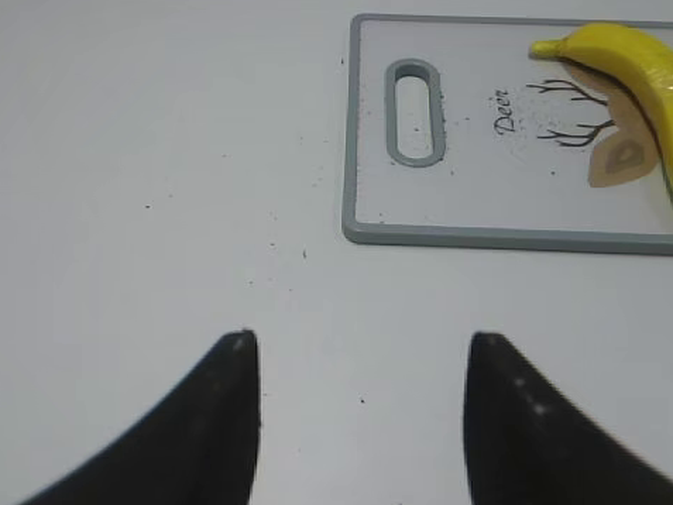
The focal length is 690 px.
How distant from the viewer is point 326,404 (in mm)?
367

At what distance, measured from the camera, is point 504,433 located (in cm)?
9.8

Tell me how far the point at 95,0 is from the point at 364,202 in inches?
12.31

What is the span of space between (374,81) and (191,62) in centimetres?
14.2

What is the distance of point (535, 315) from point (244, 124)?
0.773 ft

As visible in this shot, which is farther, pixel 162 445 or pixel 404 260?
pixel 404 260

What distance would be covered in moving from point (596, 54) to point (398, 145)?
16.5cm

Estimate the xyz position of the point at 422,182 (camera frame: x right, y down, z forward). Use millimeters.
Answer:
(56, -46, 447)

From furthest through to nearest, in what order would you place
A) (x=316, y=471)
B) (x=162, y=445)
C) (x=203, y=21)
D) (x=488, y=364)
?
1. (x=203, y=21)
2. (x=316, y=471)
3. (x=488, y=364)
4. (x=162, y=445)

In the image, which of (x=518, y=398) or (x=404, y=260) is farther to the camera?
(x=404, y=260)

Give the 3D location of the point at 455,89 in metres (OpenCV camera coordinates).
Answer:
(0.087, -0.120, 0.500)

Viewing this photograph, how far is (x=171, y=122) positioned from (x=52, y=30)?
15.0 cm

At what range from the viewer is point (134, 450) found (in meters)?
0.083

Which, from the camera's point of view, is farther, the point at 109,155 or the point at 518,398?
the point at 109,155

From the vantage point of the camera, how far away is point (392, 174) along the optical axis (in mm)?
453

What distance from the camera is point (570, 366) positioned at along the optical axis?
0.379 metres

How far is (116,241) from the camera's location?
427 millimetres

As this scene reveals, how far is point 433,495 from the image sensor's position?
0.340 metres

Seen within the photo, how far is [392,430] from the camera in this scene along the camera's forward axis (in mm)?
358

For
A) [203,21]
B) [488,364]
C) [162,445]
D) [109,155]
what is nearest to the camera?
[162,445]

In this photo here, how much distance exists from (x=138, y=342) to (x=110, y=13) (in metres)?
0.310

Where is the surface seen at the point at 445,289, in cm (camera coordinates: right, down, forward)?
(6.4, 2.2, 40.7)

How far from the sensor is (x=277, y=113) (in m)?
0.492
